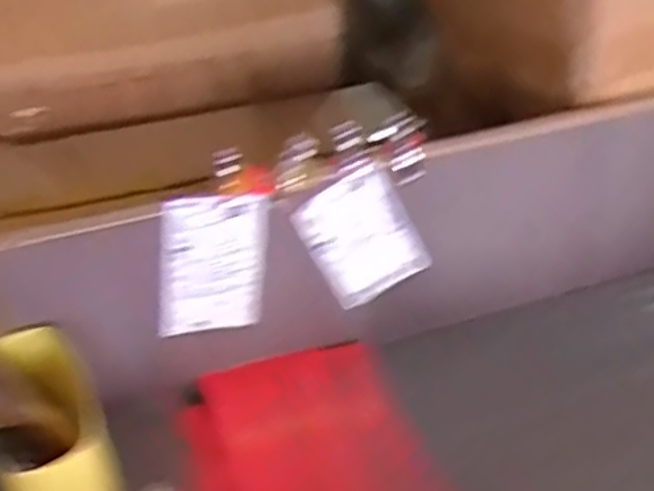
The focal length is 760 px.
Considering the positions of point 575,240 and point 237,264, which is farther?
point 575,240

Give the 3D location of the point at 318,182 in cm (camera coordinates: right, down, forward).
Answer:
(-0.7, -5.2, 62.8)

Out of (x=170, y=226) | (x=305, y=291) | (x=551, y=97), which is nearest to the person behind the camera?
(x=170, y=226)

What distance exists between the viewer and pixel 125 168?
3.546ft

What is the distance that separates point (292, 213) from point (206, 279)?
0.092 metres

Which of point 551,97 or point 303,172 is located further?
point 551,97

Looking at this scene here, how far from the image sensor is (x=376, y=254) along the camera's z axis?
682 mm

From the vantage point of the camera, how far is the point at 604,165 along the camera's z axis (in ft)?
2.525

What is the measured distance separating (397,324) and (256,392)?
0.770 ft

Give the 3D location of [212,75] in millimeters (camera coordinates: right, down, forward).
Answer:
(-149, -221, 994)

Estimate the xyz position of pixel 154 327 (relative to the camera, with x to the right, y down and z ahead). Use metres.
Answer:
(-0.147, 0.070, 0.650)

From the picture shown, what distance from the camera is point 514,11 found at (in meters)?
0.742

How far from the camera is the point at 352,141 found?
62.0 centimetres

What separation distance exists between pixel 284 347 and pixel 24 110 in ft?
1.989

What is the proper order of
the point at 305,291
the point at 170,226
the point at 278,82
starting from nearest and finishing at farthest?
the point at 170,226 → the point at 305,291 → the point at 278,82

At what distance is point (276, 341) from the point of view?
0.706 meters

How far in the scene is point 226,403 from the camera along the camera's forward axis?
66.3 cm

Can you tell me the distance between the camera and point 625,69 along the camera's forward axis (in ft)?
2.339

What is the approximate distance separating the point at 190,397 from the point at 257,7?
0.580 meters

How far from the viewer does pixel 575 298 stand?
79.2cm

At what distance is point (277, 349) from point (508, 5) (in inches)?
15.70

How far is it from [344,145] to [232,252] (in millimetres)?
128

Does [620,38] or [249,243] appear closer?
[249,243]
